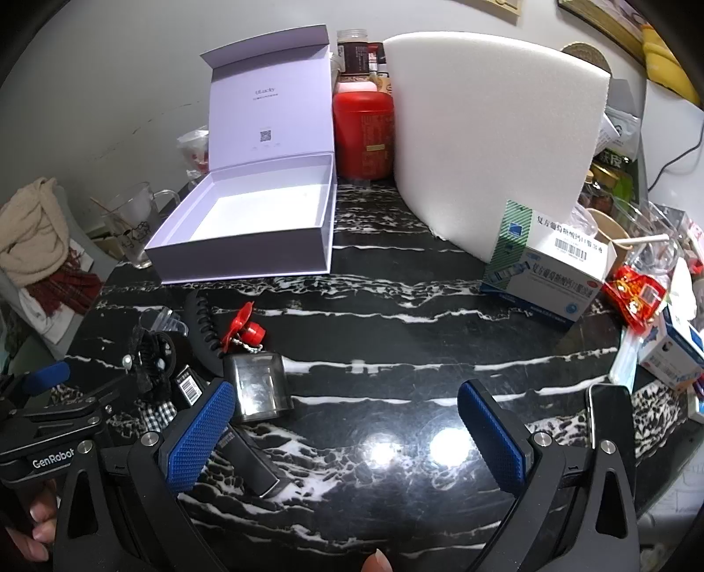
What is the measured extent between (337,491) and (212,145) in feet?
1.707

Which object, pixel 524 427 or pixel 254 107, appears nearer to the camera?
pixel 524 427

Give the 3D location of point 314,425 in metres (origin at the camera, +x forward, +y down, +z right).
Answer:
(0.183, 0.092, -0.024)

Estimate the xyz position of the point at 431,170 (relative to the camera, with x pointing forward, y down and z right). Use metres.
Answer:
(0.289, -0.157, 0.102)

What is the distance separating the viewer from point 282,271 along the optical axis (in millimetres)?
287

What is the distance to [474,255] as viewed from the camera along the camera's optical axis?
29.4 centimetres

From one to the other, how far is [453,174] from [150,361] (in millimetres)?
346

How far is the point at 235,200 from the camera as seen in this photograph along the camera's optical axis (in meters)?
0.419

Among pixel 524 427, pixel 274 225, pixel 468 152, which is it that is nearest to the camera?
pixel 524 427

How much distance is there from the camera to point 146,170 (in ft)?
1.951

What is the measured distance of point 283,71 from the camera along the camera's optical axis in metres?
0.332

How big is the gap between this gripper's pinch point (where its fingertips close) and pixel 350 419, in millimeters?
76

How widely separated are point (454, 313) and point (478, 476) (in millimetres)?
149

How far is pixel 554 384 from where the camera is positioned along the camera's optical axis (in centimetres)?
18.2

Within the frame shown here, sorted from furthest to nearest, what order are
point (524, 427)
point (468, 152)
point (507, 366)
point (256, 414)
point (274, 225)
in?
point (274, 225) > point (468, 152) > point (507, 366) > point (256, 414) > point (524, 427)

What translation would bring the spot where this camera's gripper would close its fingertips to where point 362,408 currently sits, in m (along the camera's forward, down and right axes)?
(0.061, 0.044, 0.010)

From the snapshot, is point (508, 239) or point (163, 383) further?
point (508, 239)

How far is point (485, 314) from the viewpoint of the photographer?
0.785 feet

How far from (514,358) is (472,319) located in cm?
5.6

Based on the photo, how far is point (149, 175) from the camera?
0.607 m

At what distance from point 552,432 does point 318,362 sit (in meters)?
0.210

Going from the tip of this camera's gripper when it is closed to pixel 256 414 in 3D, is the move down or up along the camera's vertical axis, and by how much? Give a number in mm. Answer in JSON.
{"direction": "down", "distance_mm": 41}

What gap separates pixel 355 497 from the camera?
146mm

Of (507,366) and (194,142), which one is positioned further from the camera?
(194,142)

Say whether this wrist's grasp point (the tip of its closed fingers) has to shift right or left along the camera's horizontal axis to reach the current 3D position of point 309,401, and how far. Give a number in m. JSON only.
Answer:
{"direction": "left", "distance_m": 0.030}

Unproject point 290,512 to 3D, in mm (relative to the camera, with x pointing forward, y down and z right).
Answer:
(139, 144, -39)

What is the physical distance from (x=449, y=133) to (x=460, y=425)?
27.9 centimetres
